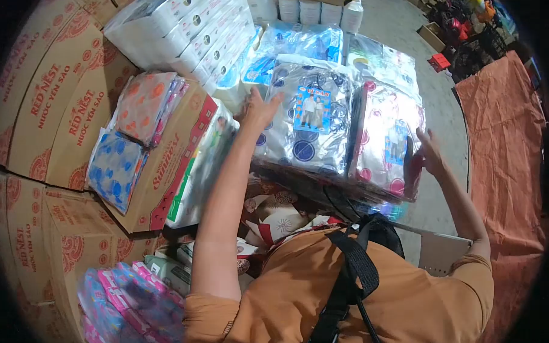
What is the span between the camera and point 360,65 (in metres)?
0.627

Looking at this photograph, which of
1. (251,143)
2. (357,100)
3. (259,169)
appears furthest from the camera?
(259,169)

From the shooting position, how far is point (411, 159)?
1.209 feet

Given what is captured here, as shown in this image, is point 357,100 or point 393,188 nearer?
point 393,188

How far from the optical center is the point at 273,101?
0.363 meters

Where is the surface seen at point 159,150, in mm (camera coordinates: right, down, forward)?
(-307, -55, 426)

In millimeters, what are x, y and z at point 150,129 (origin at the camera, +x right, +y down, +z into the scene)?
(-325, -111, 401)

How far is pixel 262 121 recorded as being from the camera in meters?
0.339

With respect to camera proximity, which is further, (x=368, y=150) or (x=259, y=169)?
(x=259, y=169)

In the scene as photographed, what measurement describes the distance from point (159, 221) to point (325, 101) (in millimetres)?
606

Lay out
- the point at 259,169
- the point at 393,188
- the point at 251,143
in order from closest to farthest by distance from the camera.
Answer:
the point at 251,143 → the point at 393,188 → the point at 259,169

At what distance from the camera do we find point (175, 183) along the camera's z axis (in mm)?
540

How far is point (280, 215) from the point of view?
48.6cm

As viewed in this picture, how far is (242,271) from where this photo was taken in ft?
1.535

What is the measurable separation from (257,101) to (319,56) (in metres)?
0.508

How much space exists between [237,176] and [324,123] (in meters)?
0.231

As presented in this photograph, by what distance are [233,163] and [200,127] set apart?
33.0 centimetres

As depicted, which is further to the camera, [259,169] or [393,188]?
[259,169]

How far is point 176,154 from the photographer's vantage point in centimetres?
48.6

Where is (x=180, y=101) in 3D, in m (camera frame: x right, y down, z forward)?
(-0.259, -0.196, 0.443)

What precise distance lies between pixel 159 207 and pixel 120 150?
0.223 m

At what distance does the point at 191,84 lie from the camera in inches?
17.47

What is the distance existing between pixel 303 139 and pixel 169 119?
361mm
